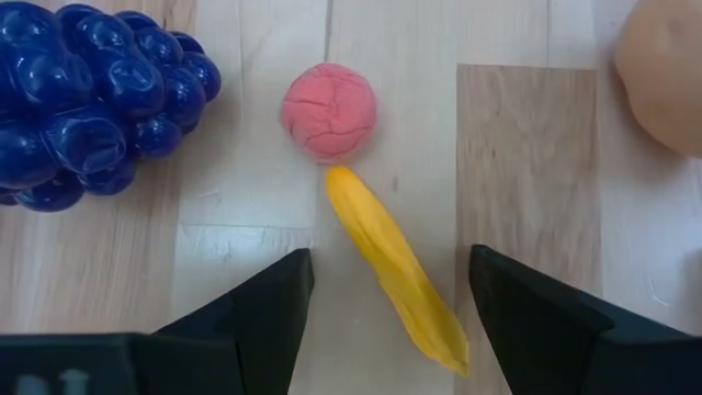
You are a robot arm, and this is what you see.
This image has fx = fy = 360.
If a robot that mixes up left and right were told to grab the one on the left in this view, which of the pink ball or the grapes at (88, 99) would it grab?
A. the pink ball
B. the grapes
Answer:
A. the pink ball
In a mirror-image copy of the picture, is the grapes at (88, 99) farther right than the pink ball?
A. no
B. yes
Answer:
B. yes
